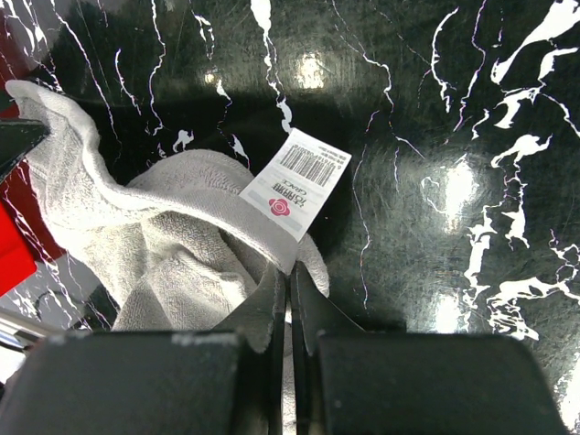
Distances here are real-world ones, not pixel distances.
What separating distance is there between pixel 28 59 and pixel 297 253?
0.847ft

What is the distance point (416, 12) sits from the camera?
146mm

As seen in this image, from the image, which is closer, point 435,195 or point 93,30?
point 435,195

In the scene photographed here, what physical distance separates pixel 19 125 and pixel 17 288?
0.363 meters

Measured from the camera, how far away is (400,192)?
0.188 m

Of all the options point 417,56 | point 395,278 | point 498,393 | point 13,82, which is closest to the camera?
point 498,393

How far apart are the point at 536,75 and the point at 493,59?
1.7 cm

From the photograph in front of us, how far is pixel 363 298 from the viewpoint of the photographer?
23.6cm

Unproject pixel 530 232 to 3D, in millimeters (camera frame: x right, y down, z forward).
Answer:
(115, 7, 170)

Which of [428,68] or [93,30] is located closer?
[428,68]

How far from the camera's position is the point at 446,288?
0.674ft

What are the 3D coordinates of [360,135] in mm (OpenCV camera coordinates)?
(36, -41, 182)

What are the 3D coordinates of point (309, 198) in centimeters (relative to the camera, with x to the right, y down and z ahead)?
(0.9, -0.9, 17.0)

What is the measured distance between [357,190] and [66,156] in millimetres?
201

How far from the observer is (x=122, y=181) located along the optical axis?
0.285m

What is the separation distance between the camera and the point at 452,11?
141 millimetres

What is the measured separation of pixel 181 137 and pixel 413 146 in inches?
5.74

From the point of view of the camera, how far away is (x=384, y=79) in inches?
6.47

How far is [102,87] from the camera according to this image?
243 millimetres

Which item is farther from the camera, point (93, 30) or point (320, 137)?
point (93, 30)

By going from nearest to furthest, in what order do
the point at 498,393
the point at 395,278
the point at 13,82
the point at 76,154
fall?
1. the point at 498,393
2. the point at 395,278
3. the point at 76,154
4. the point at 13,82

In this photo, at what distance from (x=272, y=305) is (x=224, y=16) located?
0.155 m

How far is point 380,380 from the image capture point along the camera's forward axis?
0.031 meters
